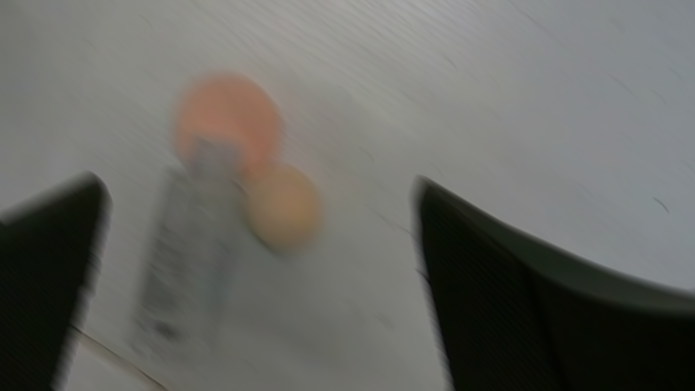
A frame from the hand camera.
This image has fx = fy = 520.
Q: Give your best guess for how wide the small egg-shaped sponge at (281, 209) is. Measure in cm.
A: Something like 3.9 centimeters.
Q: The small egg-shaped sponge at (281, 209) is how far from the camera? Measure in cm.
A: 24.6 centimeters, roughly.
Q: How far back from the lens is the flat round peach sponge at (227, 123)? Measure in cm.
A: Its depth is about 27.7 centimeters.
